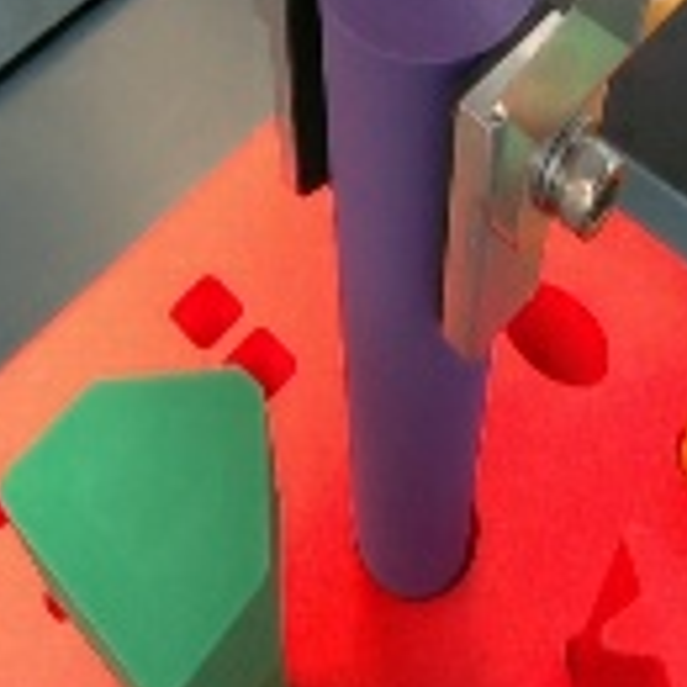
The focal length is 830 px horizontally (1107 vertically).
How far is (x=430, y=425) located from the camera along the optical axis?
0.172 meters

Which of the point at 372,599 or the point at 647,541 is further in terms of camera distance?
the point at 372,599

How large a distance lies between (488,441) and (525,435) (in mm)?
11

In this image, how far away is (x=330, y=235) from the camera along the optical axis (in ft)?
0.928

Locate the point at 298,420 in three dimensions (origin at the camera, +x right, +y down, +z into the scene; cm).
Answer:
(-1.3, 1.7, 24.9)

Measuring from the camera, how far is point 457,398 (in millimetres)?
167

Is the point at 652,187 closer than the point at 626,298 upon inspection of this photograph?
No

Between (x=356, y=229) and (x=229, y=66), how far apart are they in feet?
0.915

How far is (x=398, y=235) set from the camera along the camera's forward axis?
13.6 centimetres

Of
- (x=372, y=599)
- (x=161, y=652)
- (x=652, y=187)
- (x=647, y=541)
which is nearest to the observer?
(x=161, y=652)

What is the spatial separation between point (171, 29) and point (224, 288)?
0.590 feet

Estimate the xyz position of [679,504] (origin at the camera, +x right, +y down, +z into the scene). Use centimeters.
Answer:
(9.7, 3.5, 23.3)

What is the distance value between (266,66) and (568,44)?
1.004 feet

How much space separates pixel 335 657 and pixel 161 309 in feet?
0.347

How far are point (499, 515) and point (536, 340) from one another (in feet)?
0.231

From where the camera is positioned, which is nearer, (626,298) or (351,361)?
(351,361)

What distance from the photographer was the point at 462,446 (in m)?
0.182

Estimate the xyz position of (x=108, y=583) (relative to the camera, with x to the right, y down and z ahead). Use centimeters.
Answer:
(-3.3, 2.6, 11.8)

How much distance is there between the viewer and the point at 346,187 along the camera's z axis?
0.451ft

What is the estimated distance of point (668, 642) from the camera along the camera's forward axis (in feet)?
0.527

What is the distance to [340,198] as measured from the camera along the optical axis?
0.142 m

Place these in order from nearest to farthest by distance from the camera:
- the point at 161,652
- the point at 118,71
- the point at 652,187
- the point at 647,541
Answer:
the point at 161,652 < the point at 647,541 < the point at 652,187 < the point at 118,71

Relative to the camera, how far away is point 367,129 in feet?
0.410
